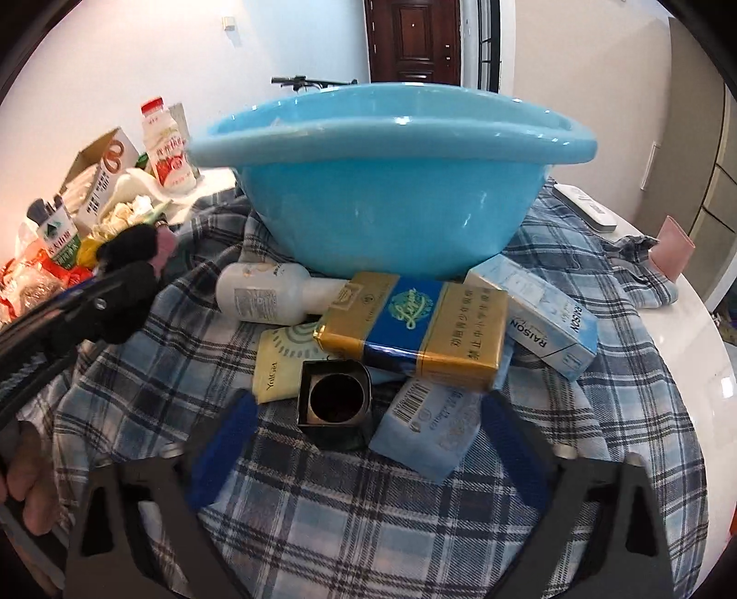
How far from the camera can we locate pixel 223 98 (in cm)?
83.8

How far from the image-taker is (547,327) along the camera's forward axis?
0.126 metres

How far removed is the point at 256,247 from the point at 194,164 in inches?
3.74

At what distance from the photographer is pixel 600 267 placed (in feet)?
0.613

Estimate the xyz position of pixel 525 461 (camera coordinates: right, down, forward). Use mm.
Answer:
(45, 43, 63)

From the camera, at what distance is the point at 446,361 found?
0.109m

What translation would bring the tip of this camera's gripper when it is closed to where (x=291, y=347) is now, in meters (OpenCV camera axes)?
(-0.046, -0.015, 0.032)

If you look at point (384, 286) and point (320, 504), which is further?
point (384, 286)

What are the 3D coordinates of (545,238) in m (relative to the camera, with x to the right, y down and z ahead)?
(0.157, -0.065, 0.210)

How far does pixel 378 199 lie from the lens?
11.6 cm

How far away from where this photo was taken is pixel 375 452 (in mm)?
127

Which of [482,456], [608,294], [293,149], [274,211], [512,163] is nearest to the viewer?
[293,149]

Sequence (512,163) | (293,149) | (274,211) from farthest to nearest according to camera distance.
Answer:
(274,211) > (512,163) > (293,149)

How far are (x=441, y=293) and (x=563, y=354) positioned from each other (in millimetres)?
76

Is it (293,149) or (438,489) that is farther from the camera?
(438,489)

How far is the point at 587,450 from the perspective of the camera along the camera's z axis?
103 mm

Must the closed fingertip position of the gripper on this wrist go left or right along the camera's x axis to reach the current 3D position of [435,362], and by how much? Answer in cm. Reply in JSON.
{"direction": "right", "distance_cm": 2.6}

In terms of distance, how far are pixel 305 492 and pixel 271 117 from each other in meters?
0.315

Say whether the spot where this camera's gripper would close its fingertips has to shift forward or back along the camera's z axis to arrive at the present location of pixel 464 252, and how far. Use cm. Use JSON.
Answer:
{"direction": "forward", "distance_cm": 2.6}

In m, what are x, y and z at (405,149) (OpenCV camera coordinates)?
(0.011, -0.049, 0.075)

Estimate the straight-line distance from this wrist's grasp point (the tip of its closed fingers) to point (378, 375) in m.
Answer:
0.009

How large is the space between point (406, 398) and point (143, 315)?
13.7cm

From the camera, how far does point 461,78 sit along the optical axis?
248.7 cm

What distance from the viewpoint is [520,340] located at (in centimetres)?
13.9

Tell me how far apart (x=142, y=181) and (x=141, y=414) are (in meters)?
0.375

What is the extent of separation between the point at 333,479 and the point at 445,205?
5.49 inches

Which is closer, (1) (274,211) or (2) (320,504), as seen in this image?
(2) (320,504)
